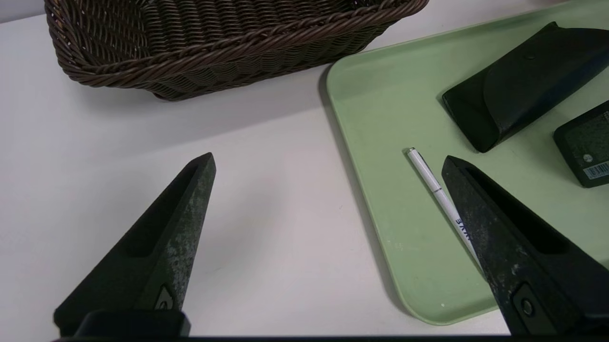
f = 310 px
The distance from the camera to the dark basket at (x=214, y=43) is 22.7 centimetres.
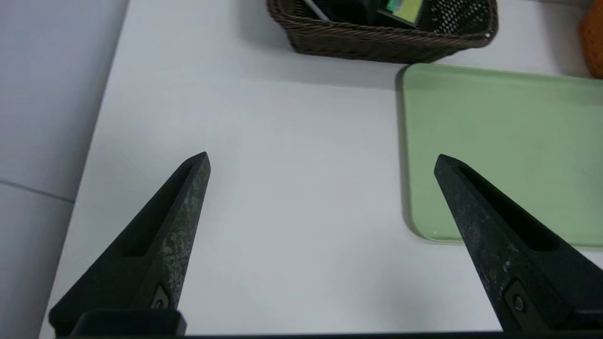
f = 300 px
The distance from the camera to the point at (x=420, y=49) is 41.4 centimetres.
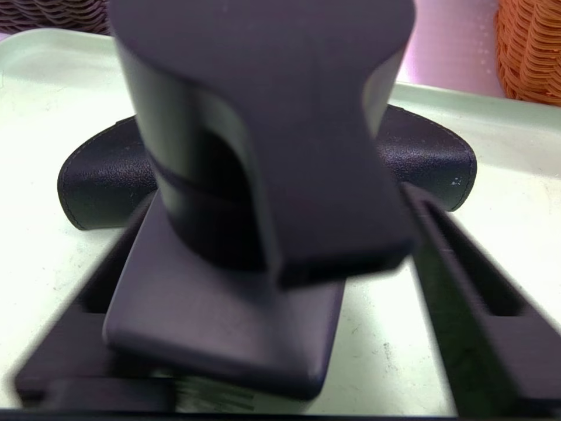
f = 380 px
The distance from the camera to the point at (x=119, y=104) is 22.6 centimetres.
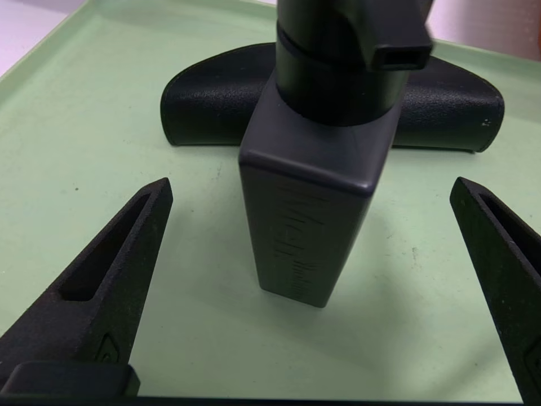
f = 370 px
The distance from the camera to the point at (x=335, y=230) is 9.6 centimetres.
